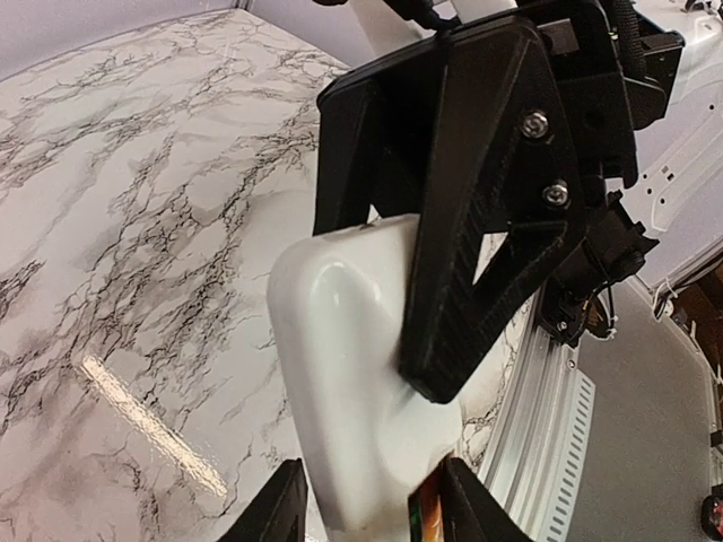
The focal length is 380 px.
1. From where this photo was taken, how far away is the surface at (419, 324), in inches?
2.5 inches
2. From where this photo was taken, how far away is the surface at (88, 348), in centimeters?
21.5 centimeters
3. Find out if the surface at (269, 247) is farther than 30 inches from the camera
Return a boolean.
false
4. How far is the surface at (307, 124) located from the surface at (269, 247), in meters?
0.205 meters
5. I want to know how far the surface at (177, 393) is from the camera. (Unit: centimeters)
22.9 centimeters
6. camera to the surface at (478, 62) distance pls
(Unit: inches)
2.9 inches
